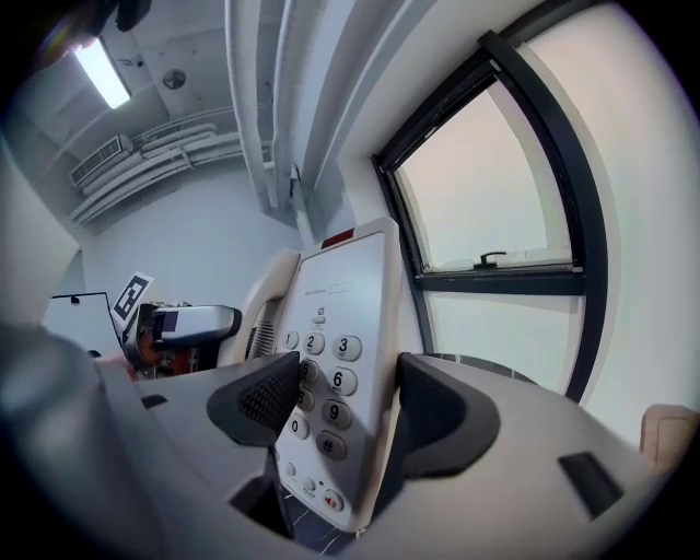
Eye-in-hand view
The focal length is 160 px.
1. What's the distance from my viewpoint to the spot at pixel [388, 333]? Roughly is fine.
83 mm
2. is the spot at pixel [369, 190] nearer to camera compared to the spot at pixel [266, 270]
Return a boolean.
false
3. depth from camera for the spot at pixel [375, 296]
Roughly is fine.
94 mm
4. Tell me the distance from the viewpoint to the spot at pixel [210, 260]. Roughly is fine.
1468 mm
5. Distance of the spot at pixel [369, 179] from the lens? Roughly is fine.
981 mm
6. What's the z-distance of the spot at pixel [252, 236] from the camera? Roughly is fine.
1655 mm
